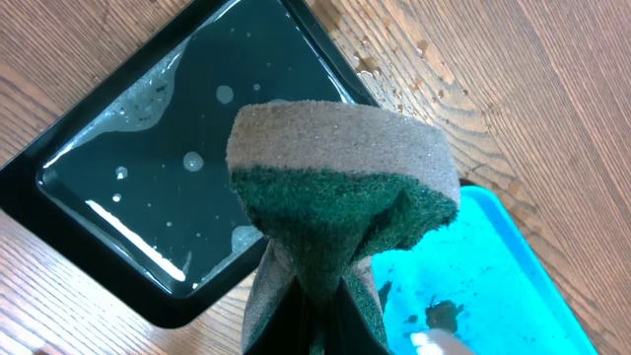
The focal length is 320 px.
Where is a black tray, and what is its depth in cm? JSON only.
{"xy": [141, 217], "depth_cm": 28.5}
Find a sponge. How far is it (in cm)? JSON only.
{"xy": [342, 169], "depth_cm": 6.8}
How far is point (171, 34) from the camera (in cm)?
23.9
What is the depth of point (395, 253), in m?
0.340
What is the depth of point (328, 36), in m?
0.237
